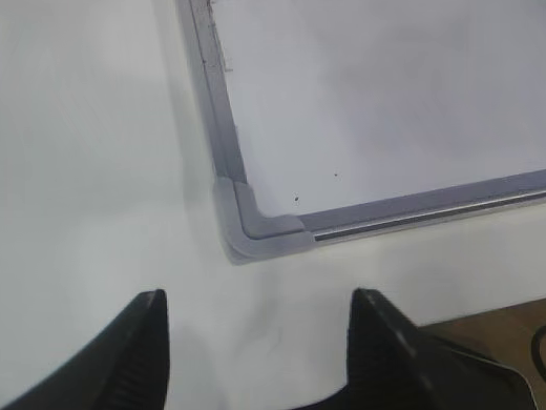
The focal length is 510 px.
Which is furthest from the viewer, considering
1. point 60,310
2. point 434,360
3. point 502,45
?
point 502,45

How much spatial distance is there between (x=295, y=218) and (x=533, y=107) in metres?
0.166

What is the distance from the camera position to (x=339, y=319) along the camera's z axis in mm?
282

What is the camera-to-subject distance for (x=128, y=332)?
9.4 cm

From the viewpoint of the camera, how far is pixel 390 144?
0.307 m

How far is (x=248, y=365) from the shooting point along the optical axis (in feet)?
0.881

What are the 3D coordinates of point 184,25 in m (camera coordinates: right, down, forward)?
(-0.055, -0.110, 0.315)

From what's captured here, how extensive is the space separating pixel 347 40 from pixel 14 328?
0.816 feet

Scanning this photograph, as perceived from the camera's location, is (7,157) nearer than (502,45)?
Yes

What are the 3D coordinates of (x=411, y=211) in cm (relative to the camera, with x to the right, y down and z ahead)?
(7.8, 0.4, 29.6)

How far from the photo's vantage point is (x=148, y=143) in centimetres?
29.4

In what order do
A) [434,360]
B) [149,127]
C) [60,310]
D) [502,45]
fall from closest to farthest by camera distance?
[434,360] < [60,310] < [149,127] < [502,45]

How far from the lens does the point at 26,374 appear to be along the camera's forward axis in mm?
254

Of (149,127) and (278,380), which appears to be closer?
(278,380)

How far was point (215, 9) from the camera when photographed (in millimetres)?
315

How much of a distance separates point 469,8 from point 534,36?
0.045m

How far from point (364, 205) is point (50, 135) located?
0.182 meters

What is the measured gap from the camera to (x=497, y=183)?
0.307m

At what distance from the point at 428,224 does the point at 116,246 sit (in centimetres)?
17.6

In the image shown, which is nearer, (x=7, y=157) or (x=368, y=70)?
(x=7, y=157)

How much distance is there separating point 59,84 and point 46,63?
1.6 centimetres

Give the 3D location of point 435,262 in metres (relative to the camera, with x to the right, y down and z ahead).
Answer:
(0.091, 0.032, 0.297)

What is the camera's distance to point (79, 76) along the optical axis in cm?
30.0
